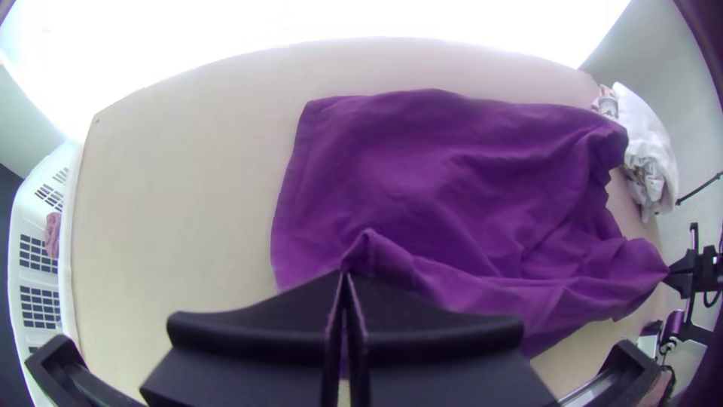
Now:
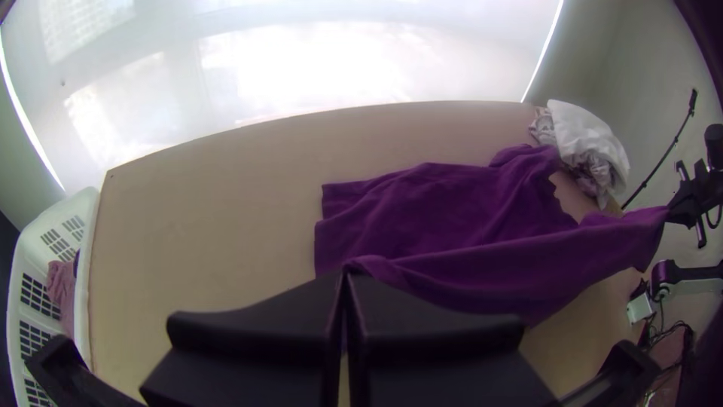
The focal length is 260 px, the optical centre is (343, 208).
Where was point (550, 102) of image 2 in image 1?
[617, 85]
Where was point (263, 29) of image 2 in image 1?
out of view
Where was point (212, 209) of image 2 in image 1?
[199, 164]
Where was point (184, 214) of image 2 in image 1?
[167, 170]
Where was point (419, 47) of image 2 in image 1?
out of view
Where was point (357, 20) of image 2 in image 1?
out of view
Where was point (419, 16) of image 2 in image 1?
out of view
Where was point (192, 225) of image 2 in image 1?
[174, 186]
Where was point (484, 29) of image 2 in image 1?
out of view
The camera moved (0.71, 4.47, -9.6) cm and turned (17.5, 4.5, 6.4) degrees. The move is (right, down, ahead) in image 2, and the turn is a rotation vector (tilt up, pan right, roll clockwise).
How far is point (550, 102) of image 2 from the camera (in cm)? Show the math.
In image 1: (617, 85)
Lens distortion: too large to triangulate
Estimated depth ≈ 50.4 cm
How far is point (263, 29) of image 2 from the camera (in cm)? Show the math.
In image 1: out of view, so can't triangulate
Estimated depth ≈ 49.5 cm
